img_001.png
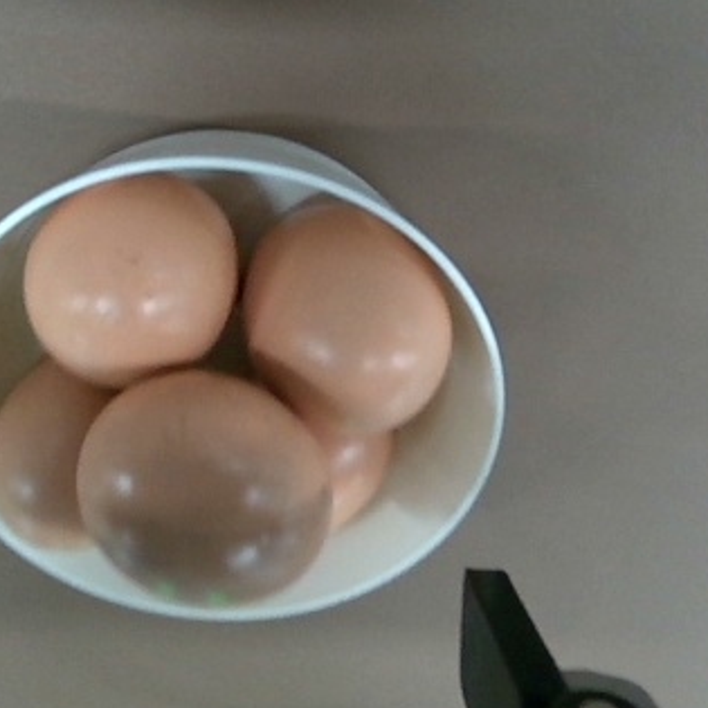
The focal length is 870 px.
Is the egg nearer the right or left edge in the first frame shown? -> Left.
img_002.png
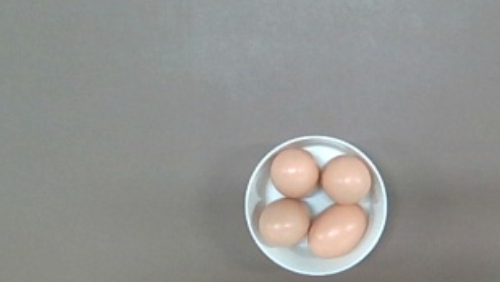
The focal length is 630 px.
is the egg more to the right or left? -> Right.
